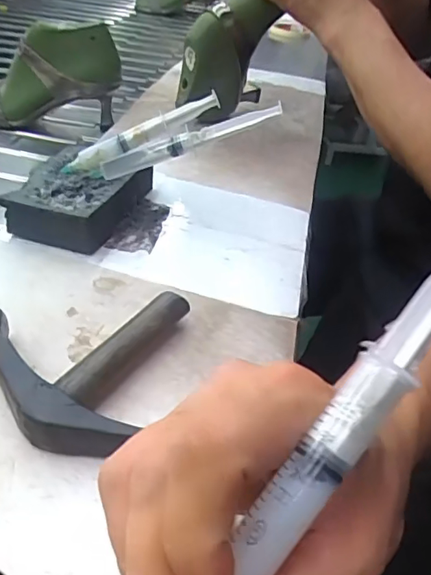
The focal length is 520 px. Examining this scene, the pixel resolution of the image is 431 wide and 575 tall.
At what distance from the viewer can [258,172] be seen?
22.21 inches

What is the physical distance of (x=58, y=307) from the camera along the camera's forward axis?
1.162 ft

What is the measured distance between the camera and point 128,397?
0.982ft

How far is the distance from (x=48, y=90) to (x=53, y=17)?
1.156 m

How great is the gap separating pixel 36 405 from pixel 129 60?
1.006 m

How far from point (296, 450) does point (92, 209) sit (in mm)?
292

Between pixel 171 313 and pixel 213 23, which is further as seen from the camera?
pixel 213 23

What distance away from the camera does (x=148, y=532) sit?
14.7 cm

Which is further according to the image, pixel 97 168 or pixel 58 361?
pixel 97 168

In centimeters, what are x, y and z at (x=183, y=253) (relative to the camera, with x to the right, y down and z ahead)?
(-2.7, -2.8, 42.8)

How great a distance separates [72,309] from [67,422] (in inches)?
4.60

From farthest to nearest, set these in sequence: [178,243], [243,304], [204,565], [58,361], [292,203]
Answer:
[292,203] > [178,243] > [243,304] > [58,361] > [204,565]

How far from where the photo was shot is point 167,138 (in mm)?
440

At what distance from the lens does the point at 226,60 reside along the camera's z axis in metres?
0.638

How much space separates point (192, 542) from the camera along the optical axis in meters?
0.134

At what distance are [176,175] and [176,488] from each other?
0.438 m

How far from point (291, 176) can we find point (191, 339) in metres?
0.294

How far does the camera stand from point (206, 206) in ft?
1.624

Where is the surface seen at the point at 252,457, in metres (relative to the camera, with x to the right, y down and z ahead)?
(0.010, 0.047, 0.141)

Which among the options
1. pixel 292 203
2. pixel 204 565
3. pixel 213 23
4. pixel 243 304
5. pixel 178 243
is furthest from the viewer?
pixel 213 23

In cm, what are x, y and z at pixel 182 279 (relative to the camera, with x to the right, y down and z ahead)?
(-2.6, -0.6, 39.8)

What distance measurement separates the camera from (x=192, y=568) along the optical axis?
13.4 centimetres

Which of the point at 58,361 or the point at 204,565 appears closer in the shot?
the point at 204,565
